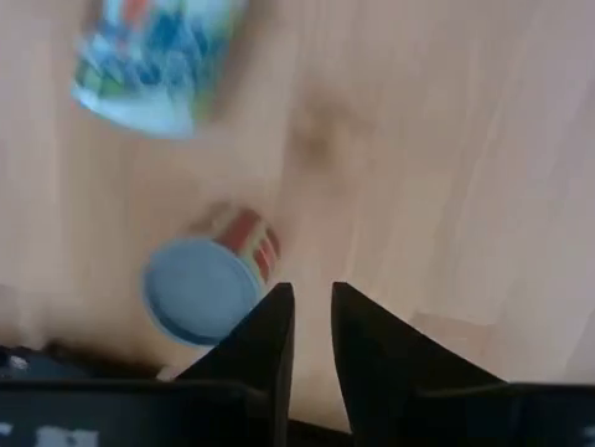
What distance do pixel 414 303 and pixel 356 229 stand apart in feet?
0.201

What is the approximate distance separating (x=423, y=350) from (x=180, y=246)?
0.480 ft

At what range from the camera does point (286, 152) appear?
0.229 meters

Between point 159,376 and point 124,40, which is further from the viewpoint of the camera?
point 159,376

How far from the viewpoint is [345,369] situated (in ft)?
0.295

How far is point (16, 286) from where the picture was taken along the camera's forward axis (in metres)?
0.280

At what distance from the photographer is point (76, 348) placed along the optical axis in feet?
0.959

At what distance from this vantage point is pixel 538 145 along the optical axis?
8.49 inches

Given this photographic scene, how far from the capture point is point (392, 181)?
0.751 ft

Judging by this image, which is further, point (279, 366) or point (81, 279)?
point (81, 279)

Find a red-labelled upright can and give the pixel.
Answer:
[205,286]

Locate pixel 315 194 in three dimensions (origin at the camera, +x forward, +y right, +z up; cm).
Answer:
(23.6, 1.0, 1.7)

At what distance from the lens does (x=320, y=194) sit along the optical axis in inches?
9.26

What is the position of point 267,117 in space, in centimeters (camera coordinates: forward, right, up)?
(22.3, -1.7, 5.9)

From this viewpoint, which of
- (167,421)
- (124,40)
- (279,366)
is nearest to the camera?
(167,421)

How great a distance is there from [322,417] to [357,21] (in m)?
0.257

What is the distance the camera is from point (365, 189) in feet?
0.760

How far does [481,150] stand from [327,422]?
21.1cm
